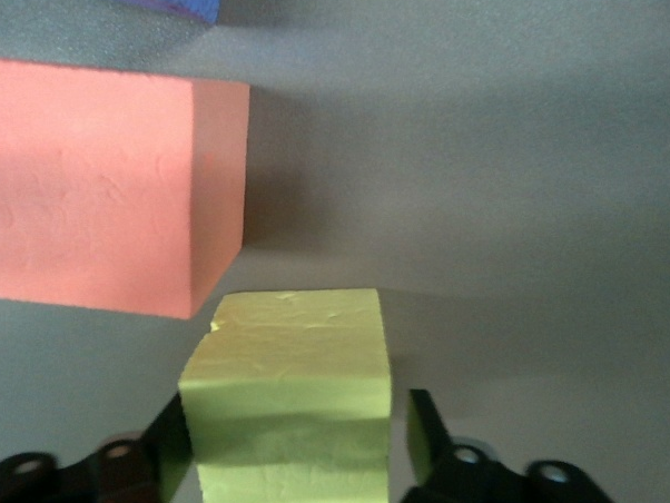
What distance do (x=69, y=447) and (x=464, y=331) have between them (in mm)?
201

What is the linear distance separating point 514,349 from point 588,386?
0.128 feet

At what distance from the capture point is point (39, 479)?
9.7 centimetres

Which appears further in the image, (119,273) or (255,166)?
(255,166)

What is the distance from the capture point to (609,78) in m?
0.144

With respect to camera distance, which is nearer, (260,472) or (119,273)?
(119,273)

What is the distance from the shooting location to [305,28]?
0.142 meters

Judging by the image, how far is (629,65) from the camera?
0.142m

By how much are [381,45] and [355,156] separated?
37 millimetres

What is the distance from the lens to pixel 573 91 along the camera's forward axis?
14.6 centimetres

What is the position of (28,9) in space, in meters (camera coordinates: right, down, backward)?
(-0.102, -0.081, -0.143)

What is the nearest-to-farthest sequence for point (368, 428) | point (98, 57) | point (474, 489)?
point (474, 489) → point (368, 428) → point (98, 57)

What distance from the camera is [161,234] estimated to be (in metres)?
0.106

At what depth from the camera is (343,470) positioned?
0.131 meters

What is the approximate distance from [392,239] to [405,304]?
1.12 inches

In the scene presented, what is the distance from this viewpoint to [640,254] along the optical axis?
165mm

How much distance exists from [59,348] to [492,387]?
0.636 ft

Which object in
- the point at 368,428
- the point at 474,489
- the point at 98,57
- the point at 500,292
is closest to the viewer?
the point at 474,489

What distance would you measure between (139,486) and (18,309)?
138 mm

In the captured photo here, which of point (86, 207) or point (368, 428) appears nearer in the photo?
point (86, 207)

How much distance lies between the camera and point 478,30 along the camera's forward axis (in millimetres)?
140

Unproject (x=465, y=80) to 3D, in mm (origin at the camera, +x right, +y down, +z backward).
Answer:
(44, -58, -146)

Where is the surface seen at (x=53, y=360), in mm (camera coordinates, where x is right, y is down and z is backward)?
(-128, 49, -193)
